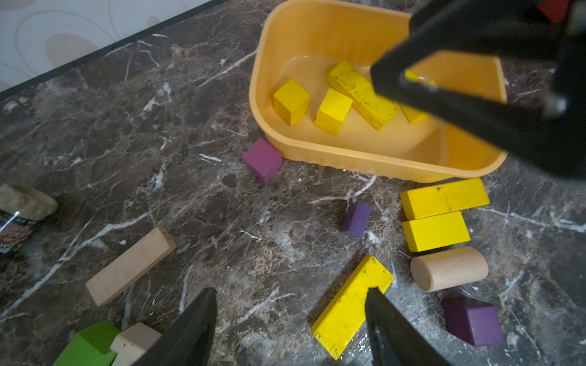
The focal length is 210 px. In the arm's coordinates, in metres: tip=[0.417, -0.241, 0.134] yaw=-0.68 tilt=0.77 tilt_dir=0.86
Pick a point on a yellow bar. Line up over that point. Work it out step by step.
Yellow bar: pixel (351, 304)
Where the gripper would land: (286, 271)
Offset right in the image ≈ 0.061 m
Offset up in the image ≈ -0.026 m
Image right, in the arm's axes = (cos(yaw), sin(yaw)) = (cos(-0.68), sin(-0.68)) = (0.778, -0.629)
Image up, in the arm's axes = (-sin(yaw), cos(yaw)) = (0.629, 0.778)
Move = offset right * image right + offset up * image up = 0.061 * (0.778, -0.629) + (-0.026) * (0.629, 0.778) = (0.031, -0.059) m
Target = tip + move = (0.417, -0.241) + (0.031, -0.059) = (0.448, -0.300) m
Length of the move = sqrt(0.031^2 + (-0.059)^2) = 0.067 m
Lined up to begin with (within 0.02 m)? 0.067 >= 0.02, so no
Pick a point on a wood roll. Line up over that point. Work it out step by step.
Wood roll: pixel (448, 269)
Where the gripper would land: (286, 271)
Offset right in the image ≈ 0.153 m
Offset up in the image ≈ 0.004 m
Image right, in the arm's axes = (cos(yaw), sin(yaw)) = (cos(-0.68), sin(-0.68)) = (0.778, -0.629)
Image up, in the arm's axes = (-sin(yaw), cos(yaw)) = (0.629, 0.778)
Move = offset right * image right + offset up * image up = 0.153 * (0.778, -0.629) + 0.004 * (0.629, 0.778) = (0.122, -0.093) m
Target = tip + move = (0.417, -0.241) + (0.122, -0.093) = (0.539, -0.334) m
Length of the move = sqrt(0.122^2 + (-0.093)^2) = 0.153 m
Lined up to begin with (within 0.02 m)? 0.153 >= 0.02, so no
